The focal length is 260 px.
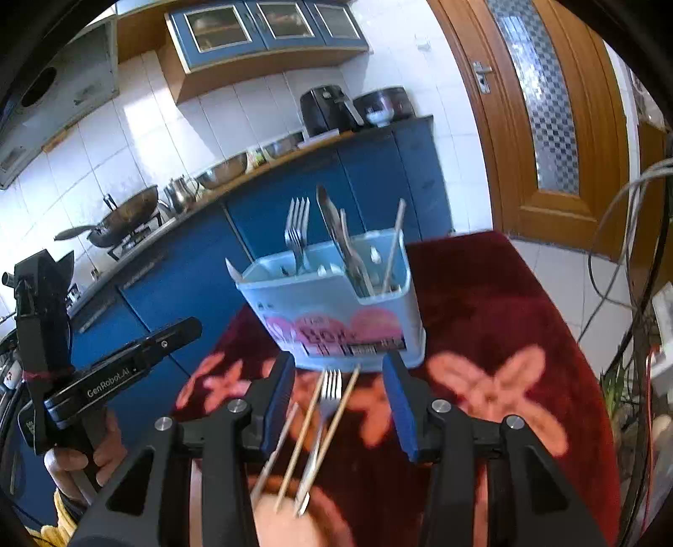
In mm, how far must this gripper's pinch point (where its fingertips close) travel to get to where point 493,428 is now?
81

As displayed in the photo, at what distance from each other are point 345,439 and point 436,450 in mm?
193

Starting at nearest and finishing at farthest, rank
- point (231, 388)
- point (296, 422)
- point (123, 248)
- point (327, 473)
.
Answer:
1. point (327, 473)
2. point (296, 422)
3. point (231, 388)
4. point (123, 248)

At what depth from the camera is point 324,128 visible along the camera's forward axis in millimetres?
1046

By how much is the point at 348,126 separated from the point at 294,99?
44.8 centimetres

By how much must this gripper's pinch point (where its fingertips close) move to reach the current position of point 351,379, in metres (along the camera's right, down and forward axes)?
(0.015, 0.067, 0.165)

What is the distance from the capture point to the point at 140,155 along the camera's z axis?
77.2 centimetres

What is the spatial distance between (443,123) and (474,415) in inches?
60.06

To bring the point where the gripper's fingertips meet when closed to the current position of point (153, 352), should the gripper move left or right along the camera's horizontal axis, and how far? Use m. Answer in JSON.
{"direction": "left", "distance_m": 0.128}

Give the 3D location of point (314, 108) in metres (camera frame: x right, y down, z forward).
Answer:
(-0.110, -0.874, 1.000)

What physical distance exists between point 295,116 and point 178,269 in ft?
3.74

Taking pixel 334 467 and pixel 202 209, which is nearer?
pixel 334 467

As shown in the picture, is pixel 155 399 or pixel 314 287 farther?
pixel 155 399

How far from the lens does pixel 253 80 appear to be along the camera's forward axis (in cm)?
98.7

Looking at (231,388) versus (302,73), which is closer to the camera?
(231,388)

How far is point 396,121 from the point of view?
3.583ft

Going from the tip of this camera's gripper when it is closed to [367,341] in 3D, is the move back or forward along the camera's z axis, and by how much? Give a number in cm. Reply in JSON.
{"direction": "forward", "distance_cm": 14.2}

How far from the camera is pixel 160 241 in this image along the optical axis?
560 mm

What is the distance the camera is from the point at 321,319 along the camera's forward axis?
10.38 inches

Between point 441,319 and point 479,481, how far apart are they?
0.21 meters

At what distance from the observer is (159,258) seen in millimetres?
561

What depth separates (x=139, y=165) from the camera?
0.78 metres

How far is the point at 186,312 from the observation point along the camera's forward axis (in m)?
0.65

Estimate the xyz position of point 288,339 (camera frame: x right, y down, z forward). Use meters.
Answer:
(-0.060, 0.059, 0.313)

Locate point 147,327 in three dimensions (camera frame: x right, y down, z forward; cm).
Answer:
(-53.0, 9.9, 57.5)

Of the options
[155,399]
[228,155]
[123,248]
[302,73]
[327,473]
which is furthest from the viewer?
[302,73]

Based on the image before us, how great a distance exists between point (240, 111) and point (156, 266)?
3.165 feet
